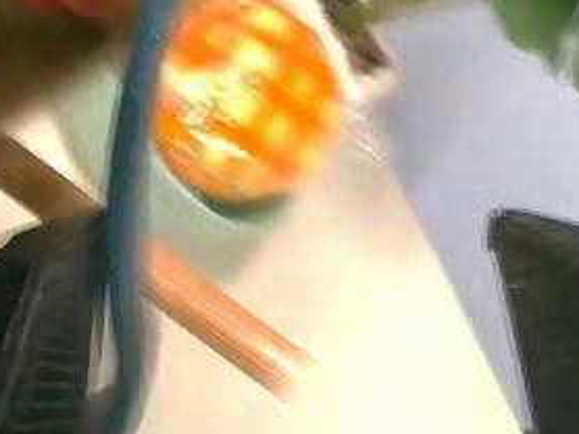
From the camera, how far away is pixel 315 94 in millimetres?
392

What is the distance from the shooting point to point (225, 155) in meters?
0.366

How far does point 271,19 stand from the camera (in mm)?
380

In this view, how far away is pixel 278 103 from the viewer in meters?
0.376

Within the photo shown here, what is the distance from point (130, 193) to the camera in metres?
0.094

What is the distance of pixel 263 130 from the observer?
1.221 feet

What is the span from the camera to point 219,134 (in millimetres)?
362

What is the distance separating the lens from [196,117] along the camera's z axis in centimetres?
35.9

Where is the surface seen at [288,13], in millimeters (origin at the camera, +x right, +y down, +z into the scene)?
(-1, -97, 390)

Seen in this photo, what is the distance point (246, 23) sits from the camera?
0.374 metres
